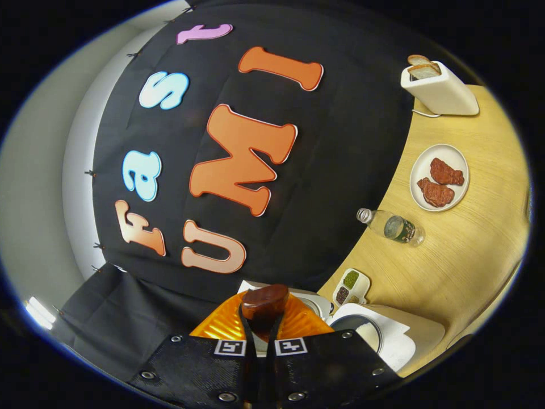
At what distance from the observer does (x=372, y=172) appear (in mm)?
589

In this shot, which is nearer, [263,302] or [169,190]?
[263,302]

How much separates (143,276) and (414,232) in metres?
1.259

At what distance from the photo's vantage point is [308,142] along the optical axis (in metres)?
0.559

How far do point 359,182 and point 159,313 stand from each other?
1151 mm

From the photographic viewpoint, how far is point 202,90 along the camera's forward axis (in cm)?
48.5

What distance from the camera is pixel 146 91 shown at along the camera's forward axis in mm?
465

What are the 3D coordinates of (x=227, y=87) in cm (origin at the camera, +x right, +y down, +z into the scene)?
(-14.3, -45.0, 48.5)

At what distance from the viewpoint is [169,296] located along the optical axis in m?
0.785

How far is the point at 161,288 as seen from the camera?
816mm

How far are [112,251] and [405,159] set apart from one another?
1562 millimetres

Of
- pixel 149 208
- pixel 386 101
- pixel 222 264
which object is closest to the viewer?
pixel 386 101

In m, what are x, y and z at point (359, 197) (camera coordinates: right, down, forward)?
(0.325, -0.031, 0.626)

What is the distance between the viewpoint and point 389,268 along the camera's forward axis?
0.432 meters

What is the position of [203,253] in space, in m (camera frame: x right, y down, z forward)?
(-0.302, 0.243, 0.739)

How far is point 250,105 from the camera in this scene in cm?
51.1

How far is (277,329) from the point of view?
2.88 inches

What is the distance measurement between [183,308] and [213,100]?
43.21 inches

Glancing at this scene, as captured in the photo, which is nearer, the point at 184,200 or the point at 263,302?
the point at 263,302

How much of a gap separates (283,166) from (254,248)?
381 mm

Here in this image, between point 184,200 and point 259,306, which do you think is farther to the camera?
point 184,200

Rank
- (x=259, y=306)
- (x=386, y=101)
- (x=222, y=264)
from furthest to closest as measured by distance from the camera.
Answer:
(x=222, y=264) > (x=386, y=101) > (x=259, y=306)

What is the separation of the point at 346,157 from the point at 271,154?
255 mm
